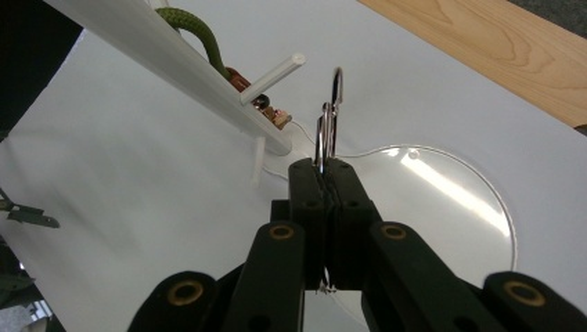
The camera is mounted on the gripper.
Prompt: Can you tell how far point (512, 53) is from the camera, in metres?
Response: Roughly 0.295 metres

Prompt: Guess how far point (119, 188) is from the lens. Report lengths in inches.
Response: Roughly 14.2 inches

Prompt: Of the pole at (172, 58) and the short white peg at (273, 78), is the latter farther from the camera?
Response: Yes

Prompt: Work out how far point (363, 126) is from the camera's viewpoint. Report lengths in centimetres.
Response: Roughly 29.9 centimetres

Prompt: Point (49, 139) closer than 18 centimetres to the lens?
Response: No

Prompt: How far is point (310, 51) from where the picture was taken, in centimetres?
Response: Roughly 32.4 centimetres

